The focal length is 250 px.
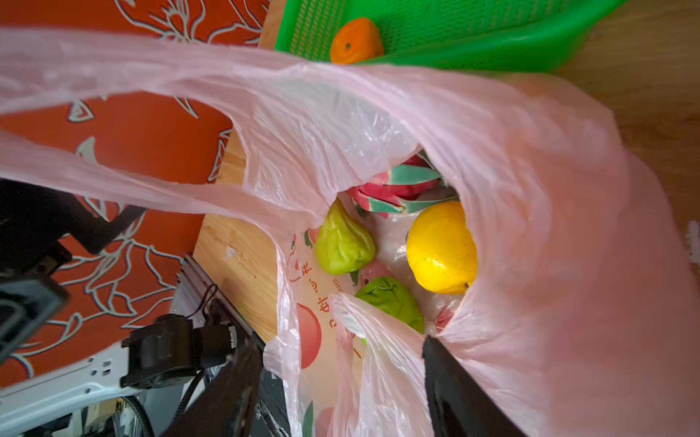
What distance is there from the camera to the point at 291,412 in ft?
0.626

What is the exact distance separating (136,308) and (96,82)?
2.356 feet

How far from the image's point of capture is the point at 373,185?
0.240 metres

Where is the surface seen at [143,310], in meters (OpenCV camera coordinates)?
(-0.500, 0.234, 0.616)

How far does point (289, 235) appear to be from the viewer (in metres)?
0.218

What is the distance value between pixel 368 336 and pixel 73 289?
0.671 m

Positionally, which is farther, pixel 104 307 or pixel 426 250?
pixel 104 307

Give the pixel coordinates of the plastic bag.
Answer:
[530,211]

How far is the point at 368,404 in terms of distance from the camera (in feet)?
0.501

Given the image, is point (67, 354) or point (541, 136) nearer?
point (541, 136)

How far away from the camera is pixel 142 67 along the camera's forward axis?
88mm

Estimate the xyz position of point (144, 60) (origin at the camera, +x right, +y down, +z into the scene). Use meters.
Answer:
(-0.071, -0.051, 0.088)

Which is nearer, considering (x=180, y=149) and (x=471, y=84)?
(x=471, y=84)

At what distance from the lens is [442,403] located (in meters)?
0.080

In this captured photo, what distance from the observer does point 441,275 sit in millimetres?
195

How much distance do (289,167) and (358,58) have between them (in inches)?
8.71

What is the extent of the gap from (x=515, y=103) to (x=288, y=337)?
215 millimetres

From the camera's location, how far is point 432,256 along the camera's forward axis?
0.197 m
